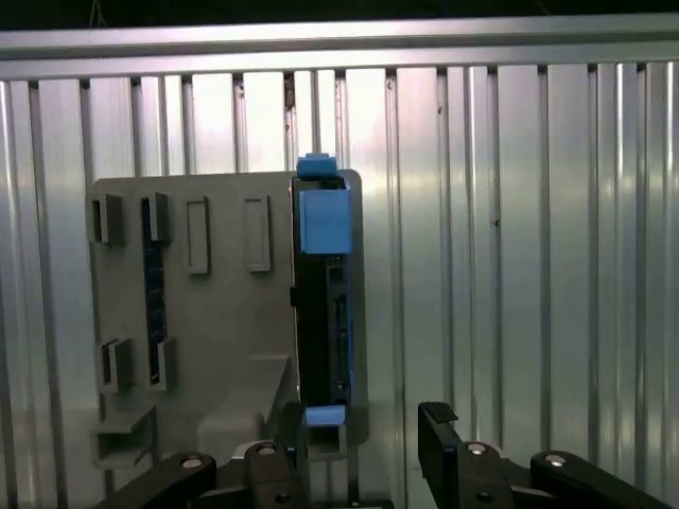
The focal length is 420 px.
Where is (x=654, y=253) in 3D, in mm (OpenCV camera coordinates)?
(257, -4, 337)

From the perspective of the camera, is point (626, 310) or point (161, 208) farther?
point (626, 310)

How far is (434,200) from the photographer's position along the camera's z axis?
334 mm

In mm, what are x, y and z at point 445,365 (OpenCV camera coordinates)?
(88, 86, 340)

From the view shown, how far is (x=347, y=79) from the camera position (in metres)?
0.328

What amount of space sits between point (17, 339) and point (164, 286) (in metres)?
0.130

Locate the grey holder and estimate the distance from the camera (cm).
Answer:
(212,296), 32.6 cm

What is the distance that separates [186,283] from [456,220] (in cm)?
21.8

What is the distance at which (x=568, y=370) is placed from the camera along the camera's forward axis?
340mm

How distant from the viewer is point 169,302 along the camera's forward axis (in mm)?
326

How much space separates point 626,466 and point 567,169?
0.250m

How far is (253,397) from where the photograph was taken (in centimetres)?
23.4

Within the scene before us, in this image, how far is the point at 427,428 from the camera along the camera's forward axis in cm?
13.9

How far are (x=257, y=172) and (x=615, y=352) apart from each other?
325mm

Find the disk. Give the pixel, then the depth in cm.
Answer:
(325, 306), 17.9 cm

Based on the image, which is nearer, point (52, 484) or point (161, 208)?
point (161, 208)

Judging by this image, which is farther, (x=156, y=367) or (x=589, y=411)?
(x=589, y=411)

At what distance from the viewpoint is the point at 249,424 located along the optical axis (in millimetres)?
193

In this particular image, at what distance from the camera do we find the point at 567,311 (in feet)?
1.112
